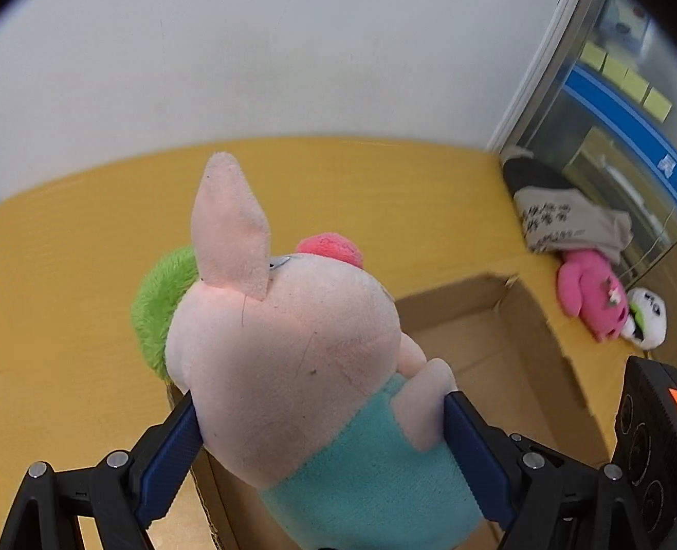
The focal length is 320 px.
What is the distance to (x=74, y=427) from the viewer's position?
20.9cm

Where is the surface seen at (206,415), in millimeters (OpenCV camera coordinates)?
(-43, 45, 89)

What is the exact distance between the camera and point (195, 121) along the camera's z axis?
50.1 centimetres

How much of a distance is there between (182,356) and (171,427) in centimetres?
2.7

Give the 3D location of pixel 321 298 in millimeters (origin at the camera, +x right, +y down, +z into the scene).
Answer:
(-5, 7, 97)

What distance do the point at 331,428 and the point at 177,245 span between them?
14.54 inches

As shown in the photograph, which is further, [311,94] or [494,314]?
[311,94]

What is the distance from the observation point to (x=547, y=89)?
688mm

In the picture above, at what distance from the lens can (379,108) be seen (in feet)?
2.13

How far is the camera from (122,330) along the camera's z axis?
0.29 metres

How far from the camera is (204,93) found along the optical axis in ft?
1.53

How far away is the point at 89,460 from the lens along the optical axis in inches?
7.68

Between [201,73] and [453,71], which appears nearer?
[201,73]

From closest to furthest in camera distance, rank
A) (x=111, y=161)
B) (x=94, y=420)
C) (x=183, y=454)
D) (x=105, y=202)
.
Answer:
(x=183, y=454) < (x=94, y=420) < (x=105, y=202) < (x=111, y=161)

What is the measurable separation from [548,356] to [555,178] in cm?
56.2

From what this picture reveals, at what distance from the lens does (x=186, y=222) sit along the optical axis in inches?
16.11

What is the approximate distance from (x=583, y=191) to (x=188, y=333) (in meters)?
1.07

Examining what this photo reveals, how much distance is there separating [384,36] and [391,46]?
0.03m

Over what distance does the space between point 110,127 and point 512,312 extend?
73.4cm

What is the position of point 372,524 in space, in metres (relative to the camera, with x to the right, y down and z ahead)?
(0.013, 0.085, 0.083)

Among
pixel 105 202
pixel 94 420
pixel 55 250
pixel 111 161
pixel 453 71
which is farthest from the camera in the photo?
pixel 453 71

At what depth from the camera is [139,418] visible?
241mm
